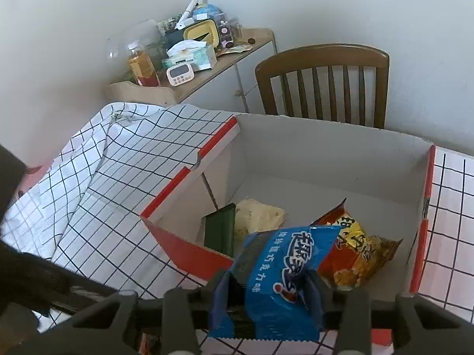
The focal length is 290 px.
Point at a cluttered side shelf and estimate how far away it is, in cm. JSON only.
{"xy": [188, 57], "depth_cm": 80.3}
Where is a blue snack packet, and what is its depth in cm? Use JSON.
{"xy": [285, 266], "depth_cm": 12.5}
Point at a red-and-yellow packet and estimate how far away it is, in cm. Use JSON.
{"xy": [355, 250], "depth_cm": 27.5}
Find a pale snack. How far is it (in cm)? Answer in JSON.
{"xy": [260, 214], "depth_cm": 36.1}
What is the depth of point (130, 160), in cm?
59.4
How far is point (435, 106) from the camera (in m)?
0.94
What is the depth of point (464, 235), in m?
0.32
